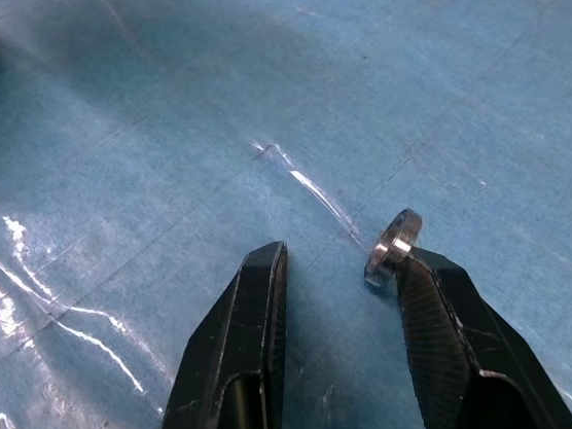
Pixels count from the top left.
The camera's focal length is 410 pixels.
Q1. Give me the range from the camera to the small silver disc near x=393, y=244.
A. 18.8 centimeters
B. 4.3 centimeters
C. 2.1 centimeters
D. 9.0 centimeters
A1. D

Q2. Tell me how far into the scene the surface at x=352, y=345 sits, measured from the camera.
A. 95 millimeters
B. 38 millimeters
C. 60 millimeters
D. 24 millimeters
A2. A

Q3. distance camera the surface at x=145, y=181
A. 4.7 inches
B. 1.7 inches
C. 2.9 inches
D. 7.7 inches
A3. A

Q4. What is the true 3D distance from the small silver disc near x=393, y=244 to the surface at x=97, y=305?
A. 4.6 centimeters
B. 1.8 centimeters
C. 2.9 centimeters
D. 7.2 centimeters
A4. D

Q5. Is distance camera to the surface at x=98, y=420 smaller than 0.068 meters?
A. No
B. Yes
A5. A

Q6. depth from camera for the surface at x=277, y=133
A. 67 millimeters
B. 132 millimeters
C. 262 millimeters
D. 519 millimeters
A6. B

